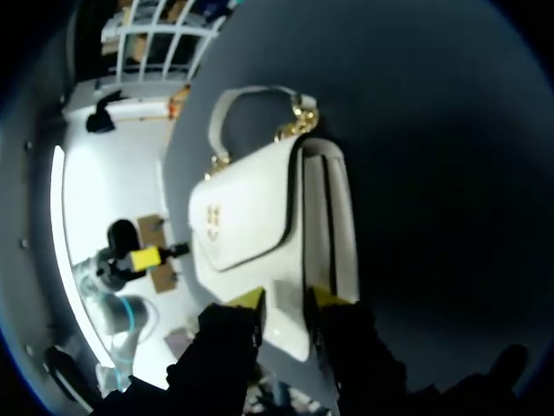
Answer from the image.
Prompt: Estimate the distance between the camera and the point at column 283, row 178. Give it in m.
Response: 0.092

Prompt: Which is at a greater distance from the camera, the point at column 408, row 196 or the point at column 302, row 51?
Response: point at column 302, row 51

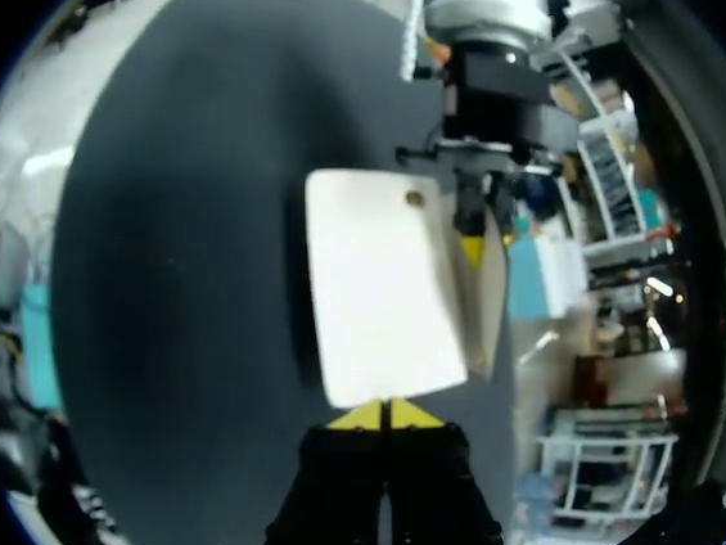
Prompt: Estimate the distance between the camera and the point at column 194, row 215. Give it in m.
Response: 0.210

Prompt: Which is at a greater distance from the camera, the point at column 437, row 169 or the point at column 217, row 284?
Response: point at column 437, row 169

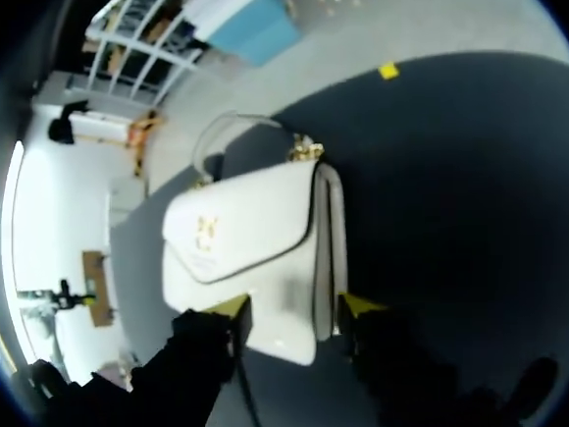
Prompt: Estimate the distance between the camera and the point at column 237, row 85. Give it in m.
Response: 1.504

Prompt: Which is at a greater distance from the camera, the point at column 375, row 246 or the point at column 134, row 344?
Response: point at column 134, row 344

